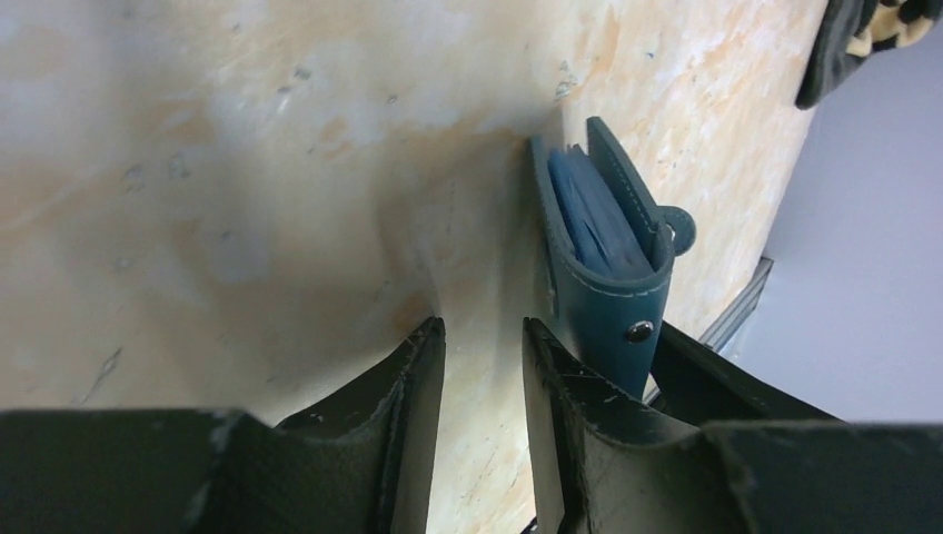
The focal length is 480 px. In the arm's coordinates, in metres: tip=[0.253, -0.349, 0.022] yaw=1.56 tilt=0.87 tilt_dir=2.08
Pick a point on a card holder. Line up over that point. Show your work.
Card holder: pixel (607, 308)
Where the gripper would land: (452, 314)
Gap right in the picture ≈ -0.002 m
Gap up in the picture ≈ 0.028 m
Picture right, in the arm's axes = (cos(yaw), sin(yaw)) = (cos(1.56), sin(1.56)) = (0.011, 1.000)
Picture up, in the arm's axes = (-sin(yaw), cos(yaw)) = (-1.000, 0.011)
Move = gap right × picture right + gap up × picture up = -0.002 × (0.011, 1.000) + 0.028 × (-1.000, 0.011) = (-0.028, -0.002) m
Goal = tip + move = (0.253, -0.349) + (-0.028, -0.002) = (0.225, -0.351) m
Distance to move = √((-0.028)² + (-0.002)²) = 0.028 m
Lined up before the move (within 0.02 m)? 0.028 ≥ 0.02, so no
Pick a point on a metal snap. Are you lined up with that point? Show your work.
Metal snap: pixel (639, 330)
Where the gripper would land: (452, 314)
Gap right in the picture ≈ 0.003 m
Gap up in the picture ≈ 0.023 m, ignoring height (the point only appears below the landing spot because of the viewpoint)
Picture right, in the arm's axes = (cos(yaw), sin(yaw)) = (cos(1.56), sin(1.56)) = (0.011, 1.000)
Picture up, in the arm's axes = (-sin(yaw), cos(yaw)) = (-1.000, 0.011)
Move = gap right × picture right + gap up × picture up = 0.003 × (0.011, 1.000) + 0.023 × (-1.000, 0.011) = (-0.023, 0.003) m
Goal = tip + move = (0.253, -0.349) + (-0.023, 0.003) = (0.230, -0.346) m
Distance to move = √((-0.023)² + 0.003²) = 0.023 m
Lined up (within 0.02 m)? 0.023 ≥ 0.02, so no
